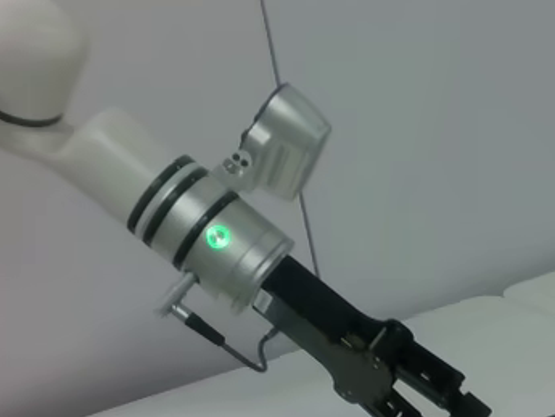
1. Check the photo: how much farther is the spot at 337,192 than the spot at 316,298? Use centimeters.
about 39.9 cm
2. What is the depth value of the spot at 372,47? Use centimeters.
about 95.2 cm
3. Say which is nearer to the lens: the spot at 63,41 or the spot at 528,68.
the spot at 63,41
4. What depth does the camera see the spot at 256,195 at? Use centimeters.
about 94.0 cm
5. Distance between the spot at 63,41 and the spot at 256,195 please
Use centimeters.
about 40.3 cm
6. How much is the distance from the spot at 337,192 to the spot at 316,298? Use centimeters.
about 40.7 cm
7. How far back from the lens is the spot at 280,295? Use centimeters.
about 56.2 cm
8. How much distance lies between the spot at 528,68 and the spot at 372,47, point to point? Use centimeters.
about 17.4 cm
